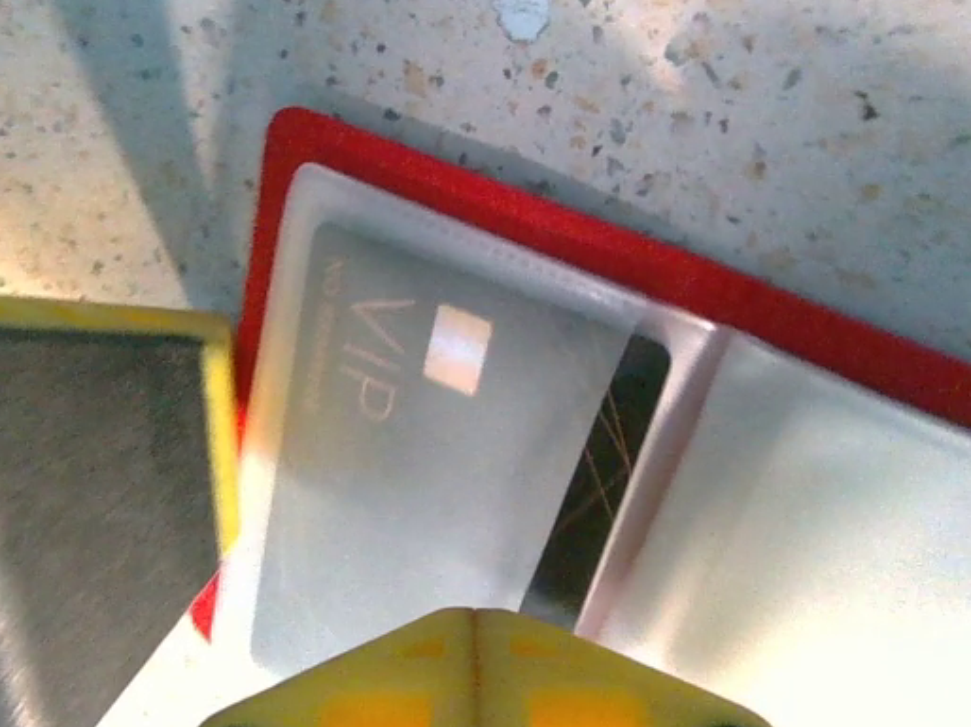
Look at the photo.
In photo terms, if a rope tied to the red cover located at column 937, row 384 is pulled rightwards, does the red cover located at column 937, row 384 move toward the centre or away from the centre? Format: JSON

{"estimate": "away from the centre"}

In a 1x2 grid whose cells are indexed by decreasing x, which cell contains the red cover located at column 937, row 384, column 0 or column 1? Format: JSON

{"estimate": "column 0"}

